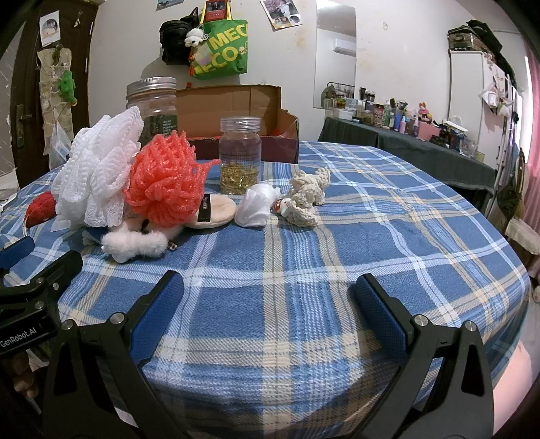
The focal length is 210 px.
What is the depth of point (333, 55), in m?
1.046
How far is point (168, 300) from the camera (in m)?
0.086
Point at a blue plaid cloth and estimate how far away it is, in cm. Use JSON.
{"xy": [267, 348], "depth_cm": 7.7}
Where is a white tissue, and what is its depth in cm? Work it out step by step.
Position in the image: (253, 208)
Edges: (243, 198), (270, 212)
Size in pixels = sqrt((270 - 243)^2 + (212 - 198)^2) = 30 px
Physical size: about 2.3 cm
Distance from the camera = focal length * physical size / size in pixels = 210 * 2.3 / 30 = 16.1 cm
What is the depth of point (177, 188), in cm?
11.4
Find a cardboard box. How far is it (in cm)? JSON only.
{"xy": [201, 107], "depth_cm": 47.7}
